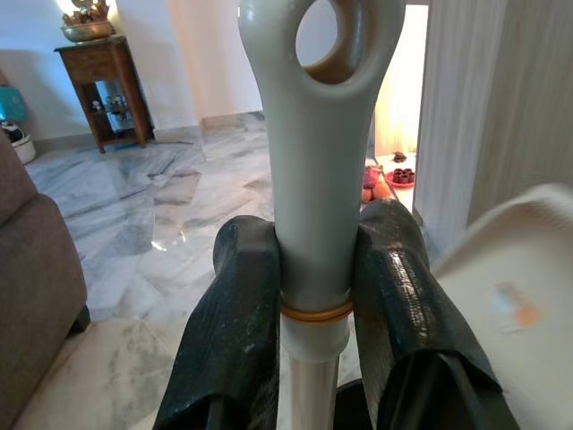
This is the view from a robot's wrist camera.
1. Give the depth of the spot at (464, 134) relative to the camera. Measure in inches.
The depth of the spot at (464, 134) is 35.2 in.
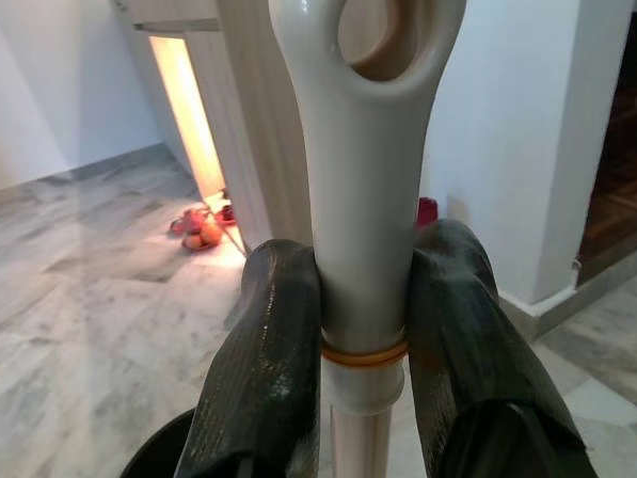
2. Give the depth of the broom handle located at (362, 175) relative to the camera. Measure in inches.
The depth of the broom handle located at (362, 175) is 2.8 in.
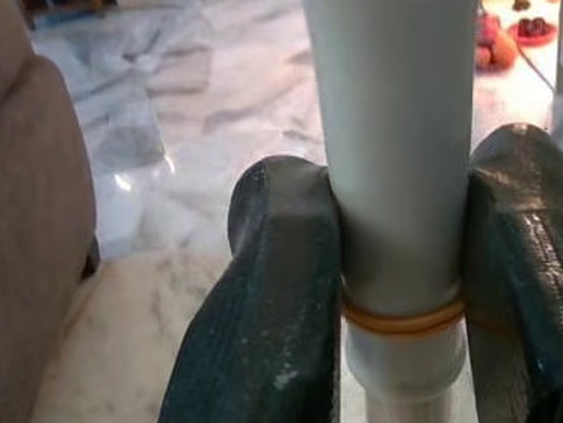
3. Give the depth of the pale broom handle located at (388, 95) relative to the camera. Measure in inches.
The depth of the pale broom handle located at (388, 95) is 2.8 in.
